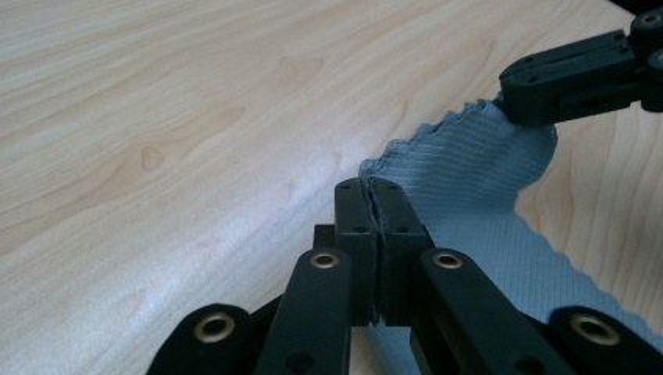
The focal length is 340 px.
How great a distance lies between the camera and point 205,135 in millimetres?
187

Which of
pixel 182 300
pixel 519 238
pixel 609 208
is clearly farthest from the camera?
pixel 609 208

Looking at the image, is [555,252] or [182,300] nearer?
[182,300]

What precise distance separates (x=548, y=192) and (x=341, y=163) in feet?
0.411

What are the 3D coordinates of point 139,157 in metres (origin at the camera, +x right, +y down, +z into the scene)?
(-0.099, -0.016, 0.175)

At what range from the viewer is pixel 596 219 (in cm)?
19.7

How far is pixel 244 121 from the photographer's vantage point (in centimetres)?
19.6

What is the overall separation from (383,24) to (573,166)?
0.166m

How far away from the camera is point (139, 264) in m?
0.149

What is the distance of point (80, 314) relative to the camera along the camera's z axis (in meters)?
0.136

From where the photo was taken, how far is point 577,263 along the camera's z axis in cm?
18.1

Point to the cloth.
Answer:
(468, 164)

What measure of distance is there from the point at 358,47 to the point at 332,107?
0.062 meters

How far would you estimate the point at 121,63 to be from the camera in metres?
0.203

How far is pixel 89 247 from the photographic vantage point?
14.9 cm

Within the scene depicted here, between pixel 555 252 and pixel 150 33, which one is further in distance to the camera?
pixel 150 33

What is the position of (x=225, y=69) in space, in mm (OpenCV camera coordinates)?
(-67, -75, 213)

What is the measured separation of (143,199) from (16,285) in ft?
0.187
